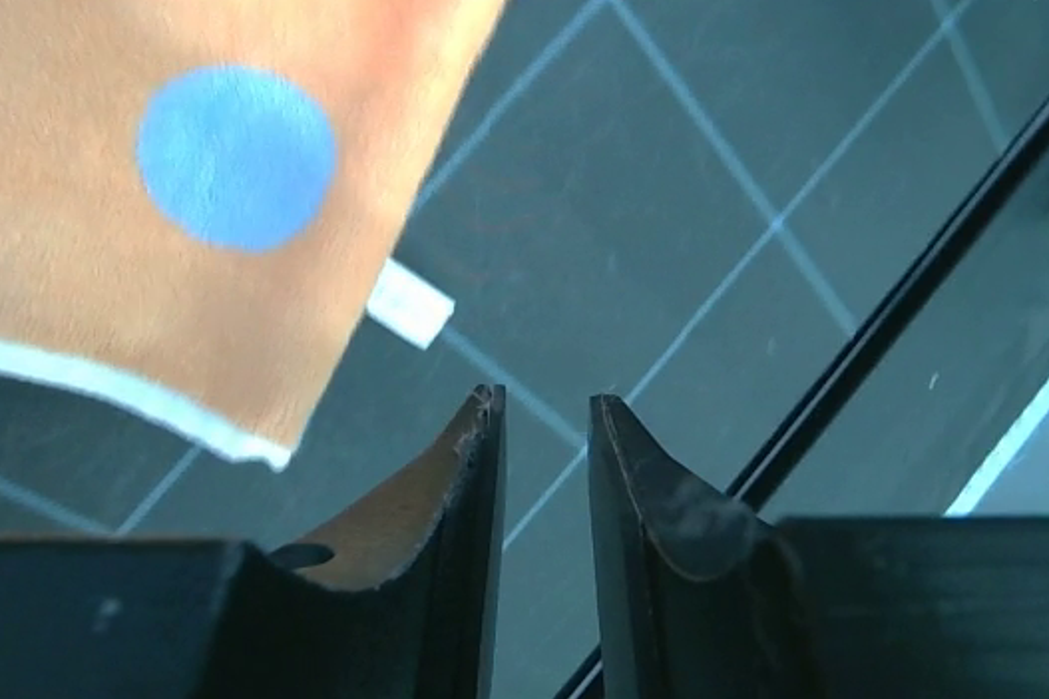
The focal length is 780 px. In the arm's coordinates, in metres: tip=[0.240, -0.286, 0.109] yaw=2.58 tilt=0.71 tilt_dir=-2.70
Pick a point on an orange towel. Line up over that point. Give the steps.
Orange towel: at (223, 86)
Going straight down, the gripper lands at: (410, 283)
Error right in the picture ~ -0.046 m
Error up in the picture ~ 0.057 m
Picture right, in the arm's axes = (cos(yaw), sin(yaw)) = (cos(2.58), sin(2.58)) = (-0.846, 0.533)
Picture up, in the arm's axes = (-sin(yaw), cos(yaw)) = (-0.533, -0.846)
Move = error right * picture right + error up * picture up = -0.046 * (-0.846, 0.533) + 0.057 * (-0.533, -0.846) = (0.009, -0.073) m
New position = tip + move = (0.240, -0.286) + (0.009, -0.073) = (0.249, -0.359) m
Distance to move = sqrt(0.009**2 + (-0.073)**2) = 0.074 m
Lined up before the move (within 0.02 m)? 0.074 >= 0.02, so no
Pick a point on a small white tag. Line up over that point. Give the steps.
Small white tag: at (409, 305)
Going straight down, the gripper lands at: (410, 283)
Error right in the picture ~ -0.001 m
Error up in the picture ~ -0.006 m
Picture right, in the arm's axes = (cos(yaw), sin(yaw)) = (cos(2.58), sin(2.58)) = (-0.846, 0.533)
Picture up, in the arm's axes = (-sin(yaw), cos(yaw)) = (-0.533, -0.846)
Move = error right * picture right + error up * picture up = -0.001 * (-0.846, 0.533) + (-0.006) * (-0.533, -0.846) = (0.004, 0.005) m
New position = tip + move = (0.240, -0.286) + (0.004, 0.005) = (0.244, -0.281) m
Distance to move = sqrt(0.004**2 + 0.005**2) = 0.006 m
Lined up before the move (within 0.02 m)? 0.006 < 0.02, so yes
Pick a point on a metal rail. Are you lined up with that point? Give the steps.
Metal rail: at (1014, 168)
Going straight down, the gripper lands at: (410, 283)
Error right in the picture ~ 0.273 m
Error up in the picture ~ 0.023 m
Picture right, in the arm's axes = (cos(yaw), sin(yaw)) = (cos(2.58), sin(2.58)) = (-0.846, 0.533)
Picture up, in the arm's axes = (-sin(yaw), cos(yaw)) = (-0.533, -0.846)
Move = error right * picture right + error up * picture up = 0.273 * (-0.846, 0.533) + 0.023 * (-0.533, -0.846) = (-0.243, 0.126) m
New position = tip + move = (0.240, -0.286) + (-0.243, 0.126) = (-0.003, -0.160) m
Distance to move = sqrt((-0.243)**2 + 0.126**2) = 0.274 m
Lined up (within 0.02 m)? 0.274 >= 0.02, so no
